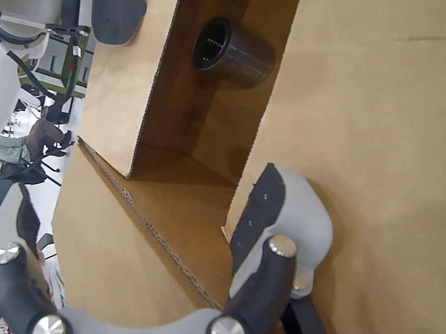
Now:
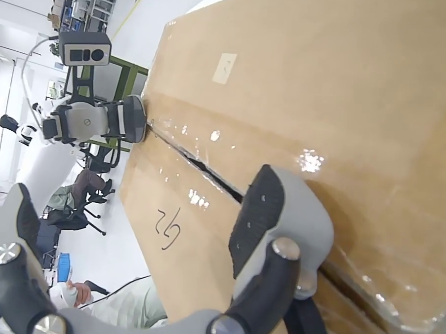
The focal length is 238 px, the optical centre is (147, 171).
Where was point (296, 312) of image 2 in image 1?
on the gripper
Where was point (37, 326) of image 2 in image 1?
on the gripper
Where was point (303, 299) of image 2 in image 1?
on the gripper
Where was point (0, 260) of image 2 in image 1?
on the gripper
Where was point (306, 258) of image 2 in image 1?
on the gripper
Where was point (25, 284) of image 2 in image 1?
on the gripper
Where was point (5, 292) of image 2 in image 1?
on the gripper
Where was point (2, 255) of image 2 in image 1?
on the gripper
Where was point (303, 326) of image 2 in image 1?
on the gripper
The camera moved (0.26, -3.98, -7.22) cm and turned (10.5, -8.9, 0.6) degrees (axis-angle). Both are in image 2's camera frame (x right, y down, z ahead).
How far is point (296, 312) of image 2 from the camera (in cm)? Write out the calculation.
Match in image 1: it moves with the camera, so can't triangulate
Depth ≈ 7.3 cm
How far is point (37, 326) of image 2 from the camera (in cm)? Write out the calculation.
Match in image 1: it moves with the camera, so can't triangulate
Depth ≈ 5.7 cm
